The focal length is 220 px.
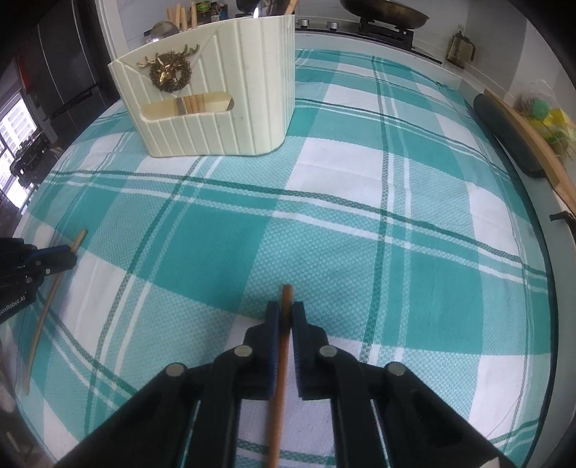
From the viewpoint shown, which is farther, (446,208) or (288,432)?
(446,208)

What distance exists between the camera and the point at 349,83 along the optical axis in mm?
278

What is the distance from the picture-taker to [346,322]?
121 millimetres

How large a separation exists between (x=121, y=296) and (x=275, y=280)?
0.380 feet

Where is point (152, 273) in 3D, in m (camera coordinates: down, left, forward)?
(0.017, 0.093, 0.137)

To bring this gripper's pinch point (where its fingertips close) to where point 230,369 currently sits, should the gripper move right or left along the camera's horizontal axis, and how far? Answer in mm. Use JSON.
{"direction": "left", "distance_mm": 19}

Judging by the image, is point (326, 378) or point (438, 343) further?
point (438, 343)

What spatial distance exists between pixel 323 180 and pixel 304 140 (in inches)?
2.32

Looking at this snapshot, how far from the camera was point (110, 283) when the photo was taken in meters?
0.132

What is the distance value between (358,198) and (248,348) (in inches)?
5.28

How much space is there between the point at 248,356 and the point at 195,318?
0.212ft

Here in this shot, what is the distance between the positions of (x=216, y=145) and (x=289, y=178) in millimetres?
75

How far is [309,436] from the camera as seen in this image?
0.294ft

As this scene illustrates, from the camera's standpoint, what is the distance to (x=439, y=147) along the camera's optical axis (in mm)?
199

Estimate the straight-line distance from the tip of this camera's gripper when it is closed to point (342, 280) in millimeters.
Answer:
39

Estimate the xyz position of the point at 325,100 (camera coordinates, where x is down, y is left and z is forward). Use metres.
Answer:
(-0.195, -0.054, 0.240)

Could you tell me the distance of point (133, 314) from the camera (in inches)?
4.82

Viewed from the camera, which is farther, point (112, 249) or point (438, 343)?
point (112, 249)

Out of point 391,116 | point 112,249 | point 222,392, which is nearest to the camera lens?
point 222,392

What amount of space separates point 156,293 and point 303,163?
0.154 metres

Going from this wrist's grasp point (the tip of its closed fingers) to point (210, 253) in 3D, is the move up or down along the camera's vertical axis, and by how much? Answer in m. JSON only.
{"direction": "up", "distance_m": 0.033}

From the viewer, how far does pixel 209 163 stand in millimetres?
186

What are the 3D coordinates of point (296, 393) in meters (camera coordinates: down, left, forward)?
(0.079, -0.006, 0.103)

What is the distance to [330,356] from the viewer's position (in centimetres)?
7.4

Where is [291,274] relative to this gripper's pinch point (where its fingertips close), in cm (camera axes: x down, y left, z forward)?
(-2.1, -0.3, 0.7)

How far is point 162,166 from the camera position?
7.46 inches

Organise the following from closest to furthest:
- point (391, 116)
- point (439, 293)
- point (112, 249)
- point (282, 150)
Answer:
point (439, 293) → point (112, 249) → point (282, 150) → point (391, 116)
